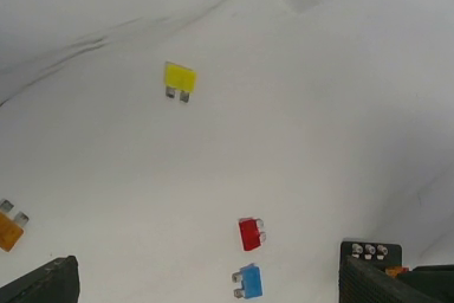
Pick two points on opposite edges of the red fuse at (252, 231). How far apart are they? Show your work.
Actual size ≈ 2.0 cm
Edges: (250, 218), (255, 248)
Size in the image = √((255 − 250)² + (248 − 218)²) = 30 px
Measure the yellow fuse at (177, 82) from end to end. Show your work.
Actual size ≈ 1.8 cm
Edges: (165, 78), (193, 87)
Size in the image = √((193 − 165)² + (87 − 78)²) = 29 px
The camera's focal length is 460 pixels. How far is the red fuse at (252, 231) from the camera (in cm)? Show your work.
Distance from the camera = focal length × actual size ÷ size in the image = 460 × 2.0 ÷ 30 = 30.7 cm
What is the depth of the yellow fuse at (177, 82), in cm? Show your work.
Distance from the camera = focal length × actual size ÷ size in the image = 460 × 1.8 ÷ 29 = 28.6 cm
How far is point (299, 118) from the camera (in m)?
0.329
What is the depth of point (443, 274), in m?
0.289
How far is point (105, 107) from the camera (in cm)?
24.9
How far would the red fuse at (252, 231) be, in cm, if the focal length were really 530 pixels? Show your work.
Distance from the camera = focal length × actual size ÷ size in the image = 530 × 2.0 ÷ 30 = 35.3 cm
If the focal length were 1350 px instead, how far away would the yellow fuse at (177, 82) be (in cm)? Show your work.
Distance from the camera = focal length × actual size ÷ size in the image = 1350 × 1.8 ÷ 29 = 83.8 cm
